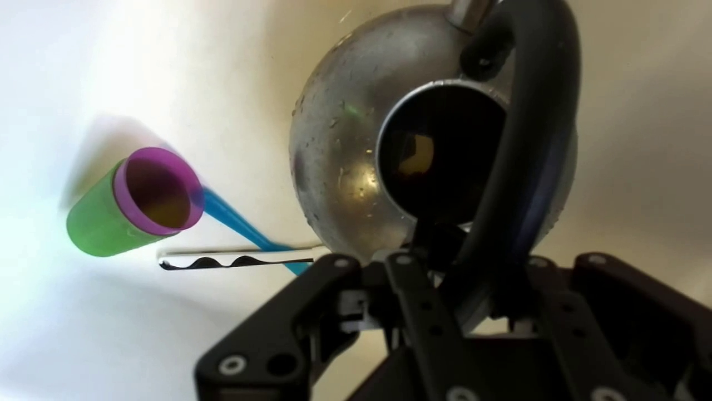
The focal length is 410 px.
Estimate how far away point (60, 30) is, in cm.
31.1
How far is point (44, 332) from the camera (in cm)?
35.7
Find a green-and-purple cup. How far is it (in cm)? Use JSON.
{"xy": [129, 219], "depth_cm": 32.2}
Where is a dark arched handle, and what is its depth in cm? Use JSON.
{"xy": [500, 233], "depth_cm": 10.5}
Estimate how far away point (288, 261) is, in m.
0.433
